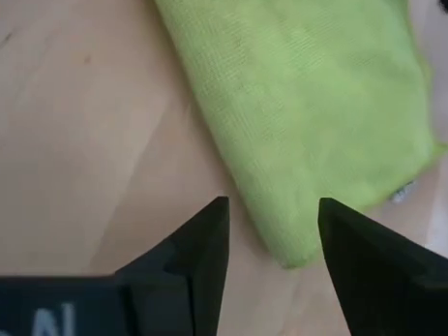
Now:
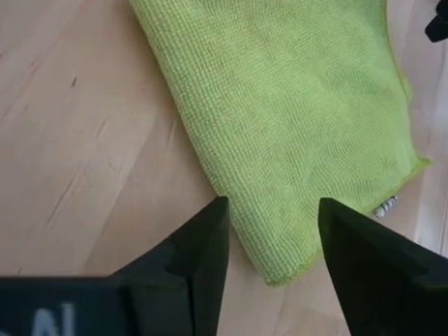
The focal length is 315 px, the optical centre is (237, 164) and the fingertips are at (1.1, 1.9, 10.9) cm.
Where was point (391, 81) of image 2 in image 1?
[409, 62]
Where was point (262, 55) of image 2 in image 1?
[279, 33]
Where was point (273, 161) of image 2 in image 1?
[289, 142]
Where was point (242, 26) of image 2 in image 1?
[259, 2]
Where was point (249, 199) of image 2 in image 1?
[264, 182]
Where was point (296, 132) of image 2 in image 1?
[313, 113]
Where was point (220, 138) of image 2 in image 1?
[236, 118]
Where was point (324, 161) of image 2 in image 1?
[341, 144]
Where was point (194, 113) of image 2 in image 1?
[209, 92]
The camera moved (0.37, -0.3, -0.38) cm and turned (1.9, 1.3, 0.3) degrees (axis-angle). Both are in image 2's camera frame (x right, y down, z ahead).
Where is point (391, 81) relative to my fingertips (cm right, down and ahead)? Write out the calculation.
Same point in image 1: (409, 62)
Lens distortion: small
Without the rotation = (409, 62) rotated by (-1.9, -1.3, -0.3) degrees = (398, 74)
Parallax in x = 398 - 391 = 7 px, too small to triangulate
Depth by eye ≈ 19.8 cm
Right of the camera = (x - centre x) · depth / focal length = (391 - 237) · 19.8 / 315 = 9.7 cm
Down from the camera = (y - centre y) · depth / focal length = (81 - 164) · 19.8 / 315 = -5.2 cm
Offset = (right, down, depth) - fingertips = (9.7, -5.2, 19.8) - (1.1, 1.9, 10.9) = (8.6, -7.1, 8.9) cm
Between the fingers? no
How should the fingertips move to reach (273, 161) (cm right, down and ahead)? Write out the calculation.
Same point in image 1: (289, 142)
Lens distortion: small
Without the rotation = (289, 142) rotated by (-1.9, -1.3, -0.3) degrees = (282, 152)
Parallax in x = 282 - 273 = 9 px, too small to triangulate
Depth by eye ≈ 14.4 cm
Right of the camera = (x - centre x) · depth / focal length = (273 - 237) · 14.4 / 315 = 1.6 cm
Down from the camera = (y - centre y) · depth / focal length = (161 - 164) · 14.4 / 315 = -0.1 cm
Offset = (right, down, depth) - fingertips = (1.6, -0.1, 14.4) - (1.1, 1.9, 10.9) = (0.5, -2.0, 3.5) cm
Between the fingers? no
